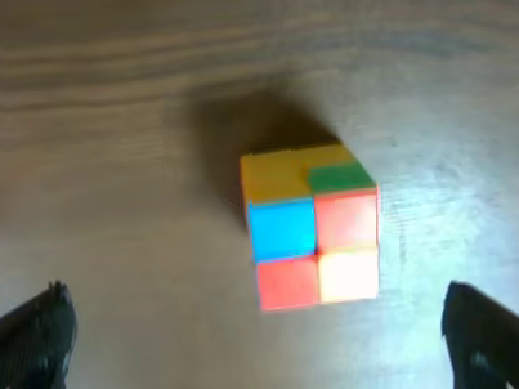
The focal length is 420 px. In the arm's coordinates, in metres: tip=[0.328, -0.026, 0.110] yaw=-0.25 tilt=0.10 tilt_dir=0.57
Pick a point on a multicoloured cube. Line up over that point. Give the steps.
Multicoloured cube: at (311, 189)
Spot straight below the gripper: (233, 147)
Error right in the picture ~ 0.029 m
Error up in the picture ~ -0.004 m
Picture right, in the arm's axes = (cos(yaw), sin(yaw)) = (cos(-0.25), sin(-0.25)) = (0.969, -0.247)
Picture up, in the arm's axes = (-sin(yaw), cos(yaw)) = (0.247, 0.969)
Move = error right * picture right + error up * picture up = 0.029 * (0.969, -0.247) + (-0.004) * (0.247, 0.969) = (0.027, -0.011) m
Target = tip + move = (0.328, -0.026) + (0.027, -0.011) = (0.355, -0.037) m
Distance to move = sqrt(0.027**2 + (-0.011)**2) = 0.029 m
Lined up before the move (within 0.02 m)? 0.029 >= 0.02, so no
